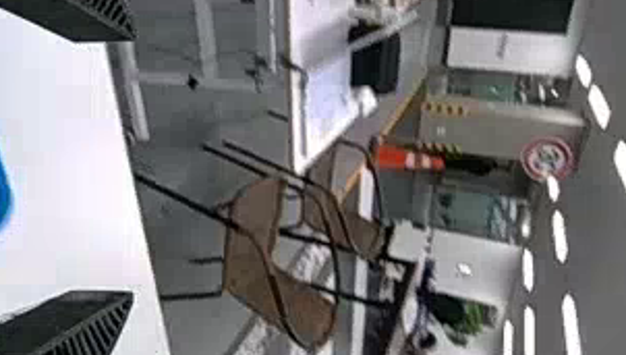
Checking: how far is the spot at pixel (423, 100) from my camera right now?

Approx. 8214 millimetres

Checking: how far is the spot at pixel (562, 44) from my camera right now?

Approx. 8581 millimetres

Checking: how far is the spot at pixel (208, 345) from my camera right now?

Approx. 2405 millimetres

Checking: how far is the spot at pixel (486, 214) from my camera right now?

Approx. 11117 millimetres

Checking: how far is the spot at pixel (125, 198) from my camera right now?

Approx. 542 millimetres

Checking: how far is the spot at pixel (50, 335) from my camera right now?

Approx. 126 millimetres

